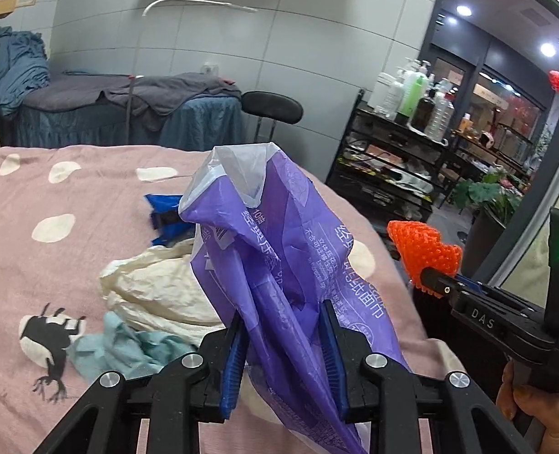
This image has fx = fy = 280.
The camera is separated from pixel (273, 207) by 5.1 inches.
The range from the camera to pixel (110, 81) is 46.4 inches.
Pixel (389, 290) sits 12.0 inches from the camera.
